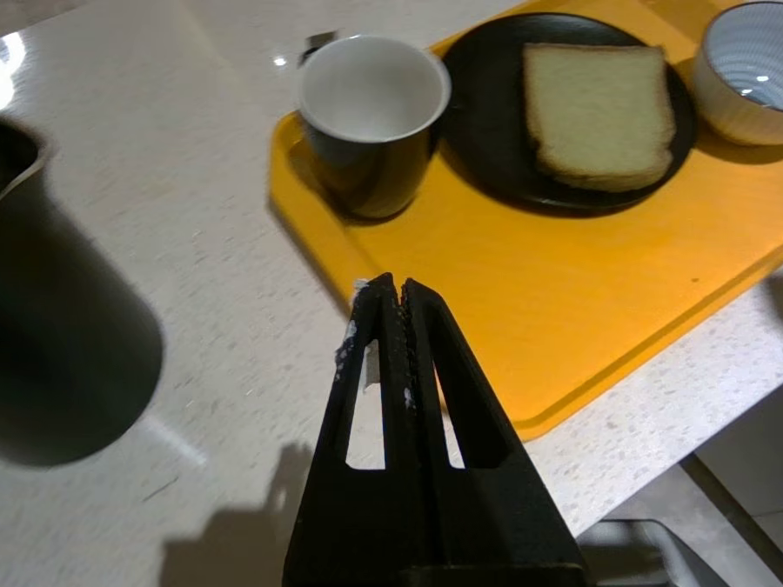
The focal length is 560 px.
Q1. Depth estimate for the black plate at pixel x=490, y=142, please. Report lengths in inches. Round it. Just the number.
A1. 17

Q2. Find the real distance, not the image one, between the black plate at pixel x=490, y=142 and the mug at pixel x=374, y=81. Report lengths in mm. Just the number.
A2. 112

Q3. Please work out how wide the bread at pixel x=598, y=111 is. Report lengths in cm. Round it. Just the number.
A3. 11

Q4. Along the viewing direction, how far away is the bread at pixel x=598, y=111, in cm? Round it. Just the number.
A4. 42

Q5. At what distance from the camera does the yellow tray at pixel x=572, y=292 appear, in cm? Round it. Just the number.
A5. 38

